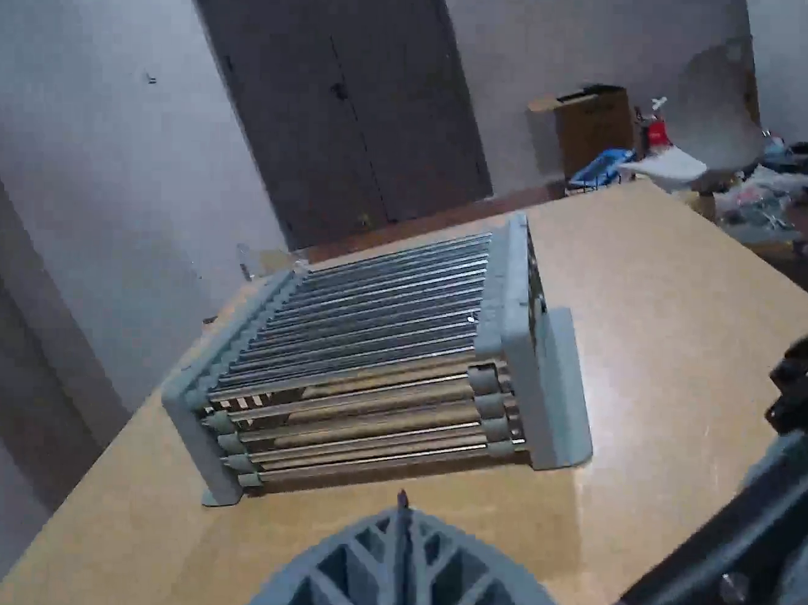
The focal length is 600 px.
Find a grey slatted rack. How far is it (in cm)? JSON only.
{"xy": [418, 355], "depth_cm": 32.9}
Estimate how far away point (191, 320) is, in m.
2.49
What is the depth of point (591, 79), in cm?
382.0
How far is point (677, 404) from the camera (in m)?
0.35
